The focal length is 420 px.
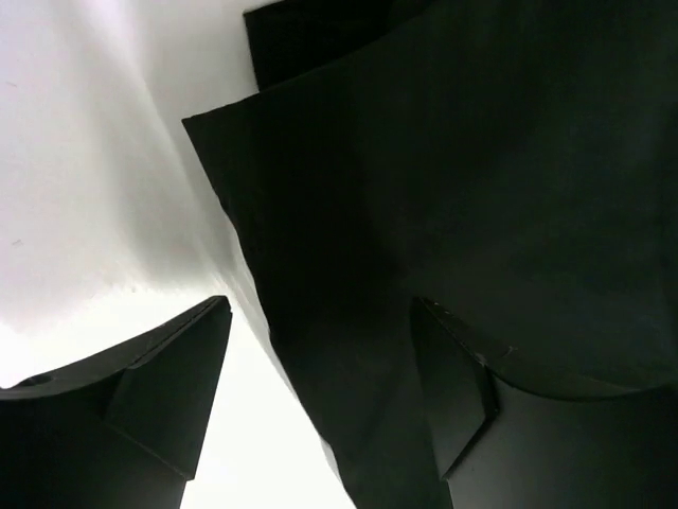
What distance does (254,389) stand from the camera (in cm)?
18.8

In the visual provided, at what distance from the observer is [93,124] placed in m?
0.128

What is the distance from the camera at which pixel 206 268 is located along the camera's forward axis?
6.21 inches

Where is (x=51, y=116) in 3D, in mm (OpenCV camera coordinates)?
(-88, -43, 123)

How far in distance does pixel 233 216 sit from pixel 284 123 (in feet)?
0.126

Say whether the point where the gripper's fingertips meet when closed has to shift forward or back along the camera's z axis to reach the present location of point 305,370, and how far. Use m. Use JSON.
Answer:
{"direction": "forward", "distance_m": 0.042}

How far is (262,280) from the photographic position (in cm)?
16.7

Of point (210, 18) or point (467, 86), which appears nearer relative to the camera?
point (210, 18)

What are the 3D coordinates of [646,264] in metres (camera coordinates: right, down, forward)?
(0.168, 0.002, 0.226)

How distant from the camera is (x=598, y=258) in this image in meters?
0.216

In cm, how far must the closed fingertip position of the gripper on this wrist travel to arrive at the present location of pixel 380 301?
4.5

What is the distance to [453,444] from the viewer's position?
9.6cm

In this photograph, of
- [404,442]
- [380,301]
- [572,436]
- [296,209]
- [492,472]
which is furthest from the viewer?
[404,442]

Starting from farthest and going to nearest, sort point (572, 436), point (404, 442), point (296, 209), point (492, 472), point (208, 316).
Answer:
point (404, 442), point (296, 209), point (208, 316), point (492, 472), point (572, 436)

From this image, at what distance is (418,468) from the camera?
9.31 inches

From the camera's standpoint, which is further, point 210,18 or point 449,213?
point 449,213

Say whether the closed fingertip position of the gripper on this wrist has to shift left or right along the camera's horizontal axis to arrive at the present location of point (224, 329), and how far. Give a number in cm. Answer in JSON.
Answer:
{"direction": "left", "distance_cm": 3.4}

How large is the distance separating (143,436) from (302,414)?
12.9cm

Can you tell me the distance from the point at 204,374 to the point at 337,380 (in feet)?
0.297

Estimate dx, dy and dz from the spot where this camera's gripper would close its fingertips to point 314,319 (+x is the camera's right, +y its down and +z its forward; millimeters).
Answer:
(-6, 10, 32)

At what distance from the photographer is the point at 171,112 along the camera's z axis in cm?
13.3

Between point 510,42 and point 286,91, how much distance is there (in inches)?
3.56

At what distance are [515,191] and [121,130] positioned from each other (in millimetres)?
159

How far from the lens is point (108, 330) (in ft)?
0.509

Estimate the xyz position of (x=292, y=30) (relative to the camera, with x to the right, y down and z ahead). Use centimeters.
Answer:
(-1.6, -7.5, 13.5)

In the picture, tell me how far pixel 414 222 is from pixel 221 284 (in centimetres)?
8.4

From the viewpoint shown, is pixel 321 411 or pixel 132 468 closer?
pixel 132 468
